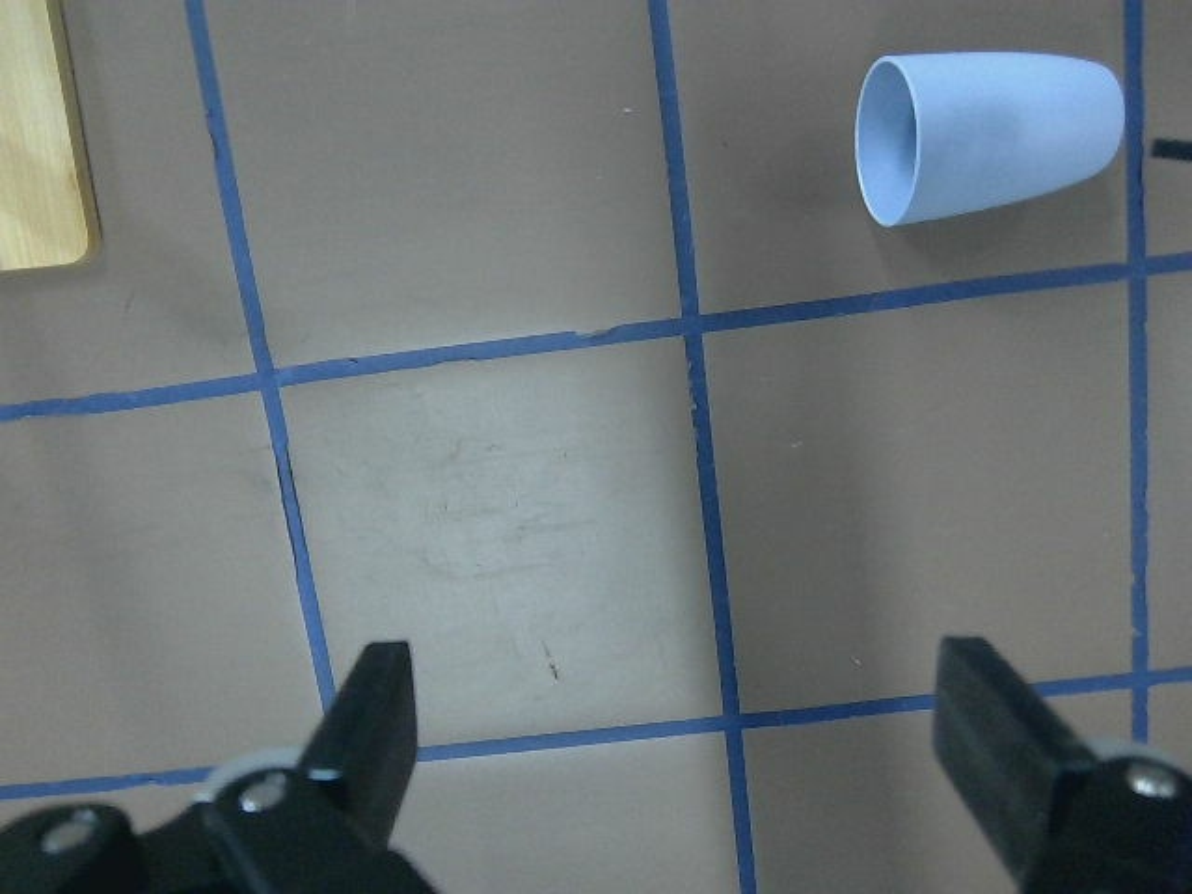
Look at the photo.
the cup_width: 0.069 m
